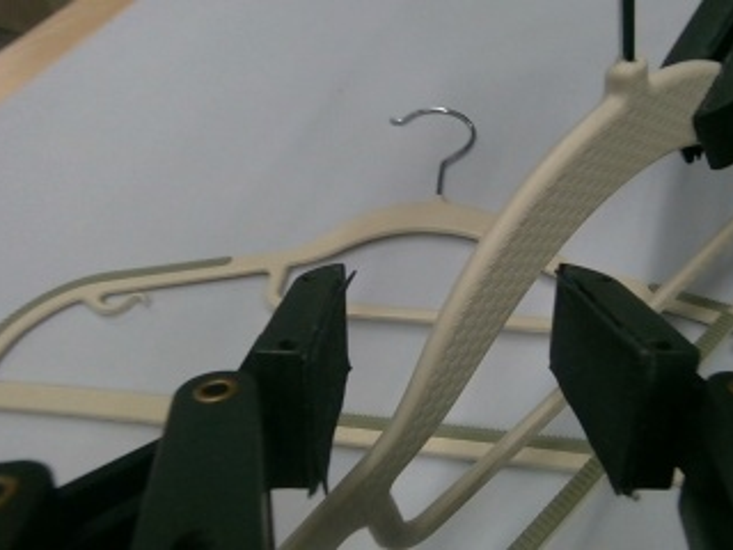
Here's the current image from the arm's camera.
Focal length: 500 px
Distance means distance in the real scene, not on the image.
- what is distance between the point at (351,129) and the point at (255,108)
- 69 mm
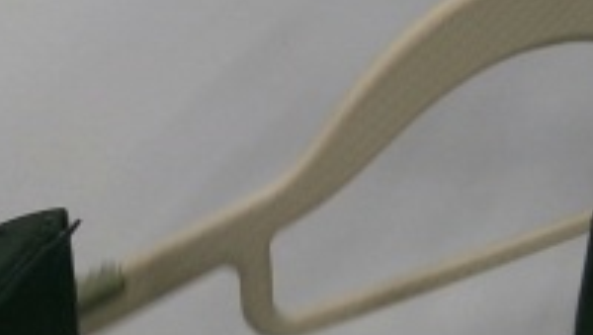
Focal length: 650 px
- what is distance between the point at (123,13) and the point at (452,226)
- 248 mm
